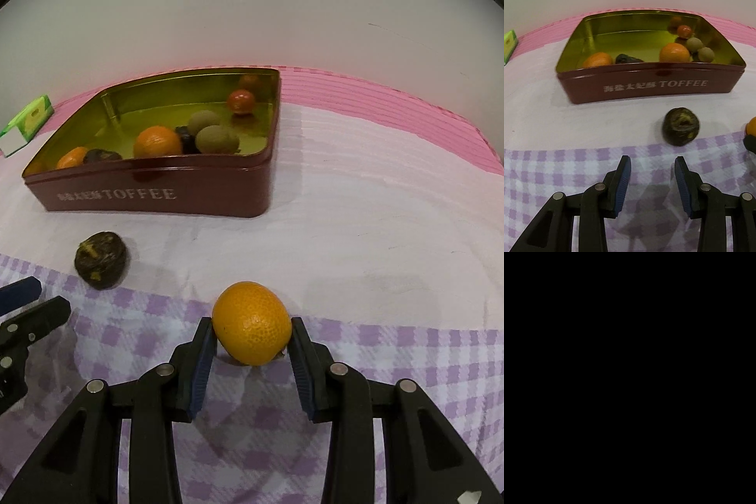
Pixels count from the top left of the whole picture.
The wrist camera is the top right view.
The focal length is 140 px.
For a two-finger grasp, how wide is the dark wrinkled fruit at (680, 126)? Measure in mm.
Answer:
37 mm
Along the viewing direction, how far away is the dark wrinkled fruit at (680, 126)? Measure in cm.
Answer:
13.1 cm
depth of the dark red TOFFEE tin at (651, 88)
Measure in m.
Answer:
0.159 m
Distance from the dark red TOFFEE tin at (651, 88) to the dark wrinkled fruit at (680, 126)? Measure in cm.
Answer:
5.7 cm
